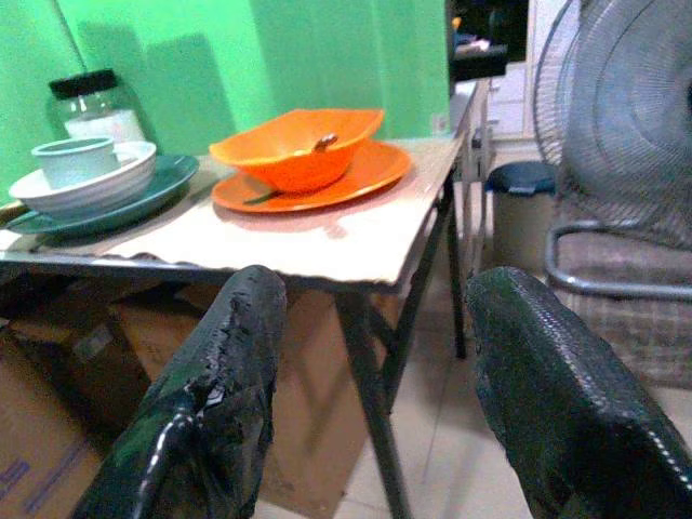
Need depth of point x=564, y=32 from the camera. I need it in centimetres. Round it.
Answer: around 59 centimetres
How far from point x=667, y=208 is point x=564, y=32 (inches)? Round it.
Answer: around 12 inches
